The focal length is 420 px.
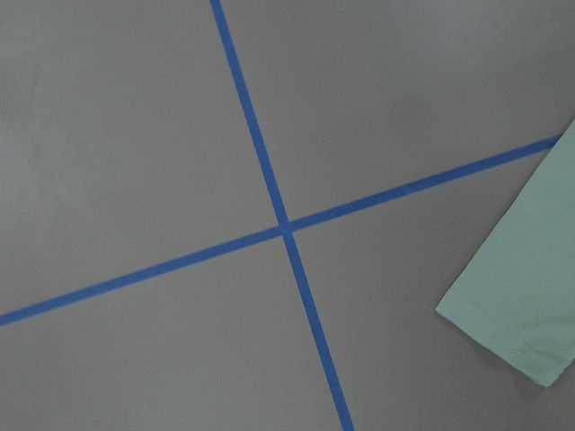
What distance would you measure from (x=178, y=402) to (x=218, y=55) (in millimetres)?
337

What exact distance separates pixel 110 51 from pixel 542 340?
0.50 m

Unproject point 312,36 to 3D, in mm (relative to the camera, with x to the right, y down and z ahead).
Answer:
(24, -180, 413)

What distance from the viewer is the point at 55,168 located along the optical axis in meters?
0.41

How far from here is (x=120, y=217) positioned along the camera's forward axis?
0.41 meters

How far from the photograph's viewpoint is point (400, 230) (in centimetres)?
39.2

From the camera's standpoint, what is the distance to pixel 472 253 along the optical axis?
388 mm

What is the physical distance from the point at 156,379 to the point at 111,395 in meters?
0.04

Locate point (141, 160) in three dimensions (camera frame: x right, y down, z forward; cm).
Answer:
(-14.4, -5.7, 41.0)

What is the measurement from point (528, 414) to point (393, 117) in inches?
11.71

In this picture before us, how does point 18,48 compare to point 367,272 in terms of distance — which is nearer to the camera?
point 367,272

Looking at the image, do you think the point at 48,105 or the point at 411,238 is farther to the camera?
the point at 48,105

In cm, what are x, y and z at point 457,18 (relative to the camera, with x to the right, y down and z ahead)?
(16.6, -19.5, 40.7)

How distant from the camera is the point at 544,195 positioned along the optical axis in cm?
38.7

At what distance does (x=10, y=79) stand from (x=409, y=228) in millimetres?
426

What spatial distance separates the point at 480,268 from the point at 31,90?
18.58 inches

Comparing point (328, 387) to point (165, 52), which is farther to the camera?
point (165, 52)

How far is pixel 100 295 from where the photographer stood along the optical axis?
0.40 meters

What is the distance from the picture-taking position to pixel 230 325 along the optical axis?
1.284ft

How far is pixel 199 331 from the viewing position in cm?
39.2

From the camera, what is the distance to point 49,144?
0.42m
